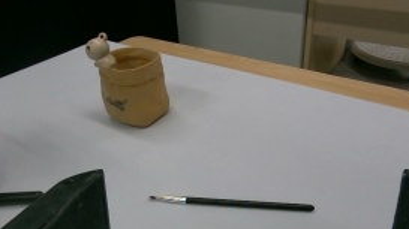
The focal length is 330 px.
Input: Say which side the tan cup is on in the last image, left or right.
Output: left
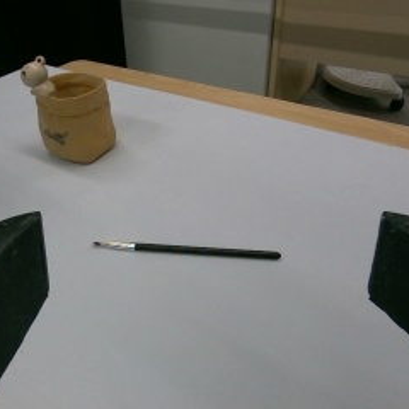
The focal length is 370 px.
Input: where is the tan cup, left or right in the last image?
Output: left
